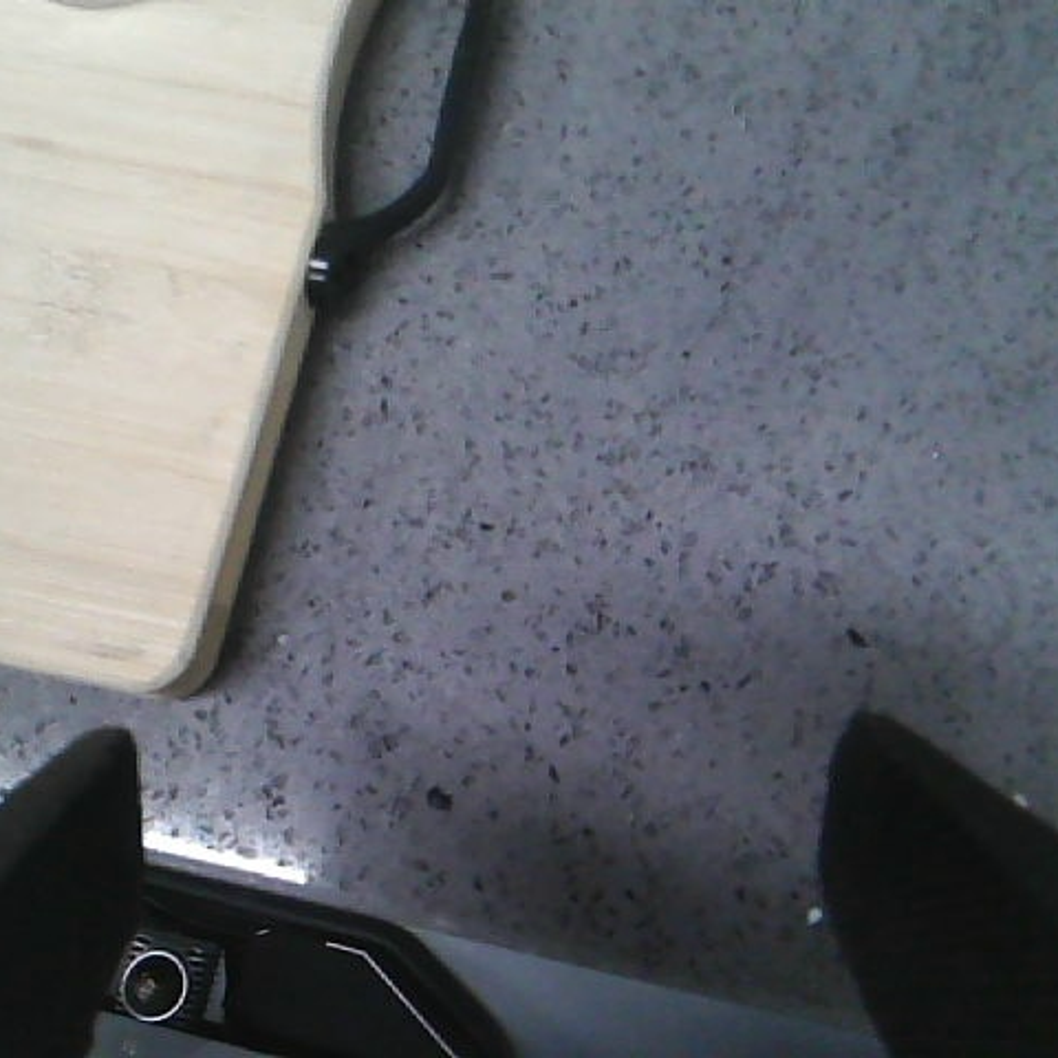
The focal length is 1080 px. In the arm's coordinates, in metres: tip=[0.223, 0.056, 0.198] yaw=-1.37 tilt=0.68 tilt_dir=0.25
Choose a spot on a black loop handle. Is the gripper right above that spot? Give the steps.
Black loop handle: at (344, 243)
Spot straight below the gripper: (524, 826)
Offset right in the picture ≈ -0.030 m
Offset up in the picture ≈ 0.109 m
Picture right, in the arm's axes = (cos(yaw), sin(yaw)) = (cos(-1.37), sin(-1.37)) = (0.199, -0.980)
Picture up, in the arm's axes = (-sin(yaw), cos(yaw)) = (0.980, 0.199)
Move = offset right × picture right + offset up × picture up = -0.030 × (0.199, -0.980) + 0.109 × (0.980, 0.199) = (0.101, 0.051) m
Goal = tip + move = (0.223, 0.056) + (0.101, 0.051) = (0.324, 0.107) m
Distance to move = √(0.101² + 0.051²) = 0.113 m
Lined up (within 0.02 m)? 0.113 ≥ 0.02, so no
